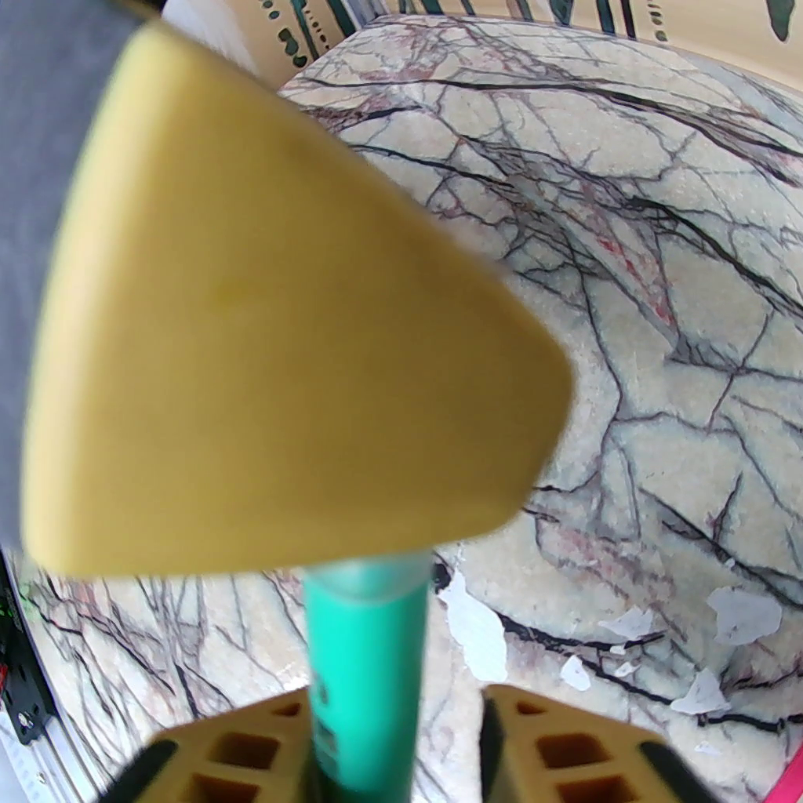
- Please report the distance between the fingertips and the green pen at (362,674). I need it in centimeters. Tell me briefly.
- About 4.4 cm straight-line.
